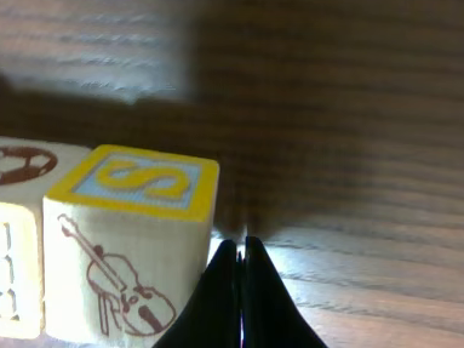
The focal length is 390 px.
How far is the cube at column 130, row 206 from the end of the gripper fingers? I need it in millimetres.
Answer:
Close to 35 millimetres.
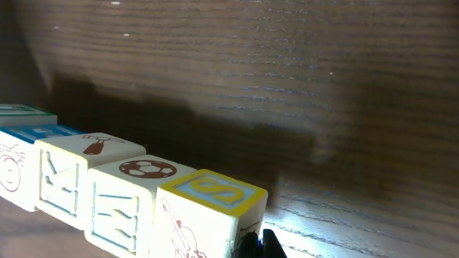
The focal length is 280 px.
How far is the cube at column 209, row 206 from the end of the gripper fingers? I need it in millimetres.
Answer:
Close to 26 millimetres.
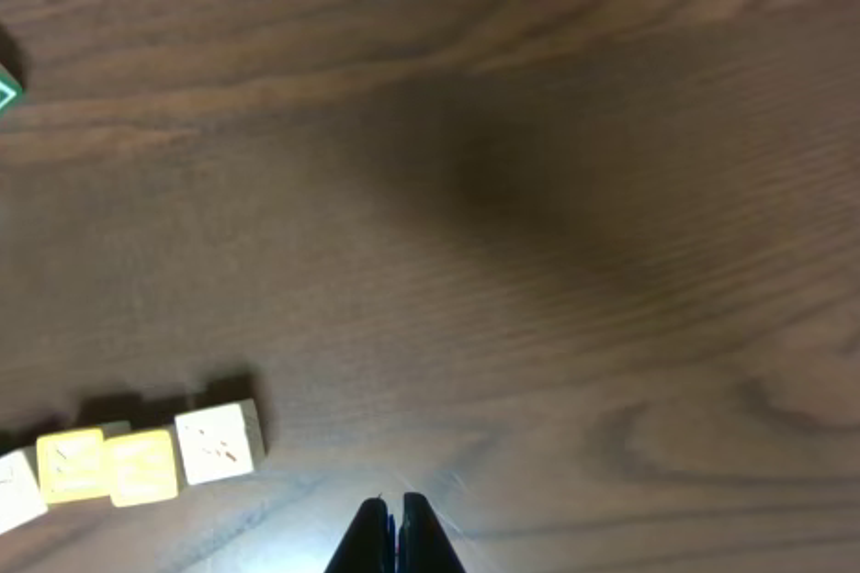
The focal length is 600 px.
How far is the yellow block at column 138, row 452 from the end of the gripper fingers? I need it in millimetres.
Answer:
Close to 199 millimetres.
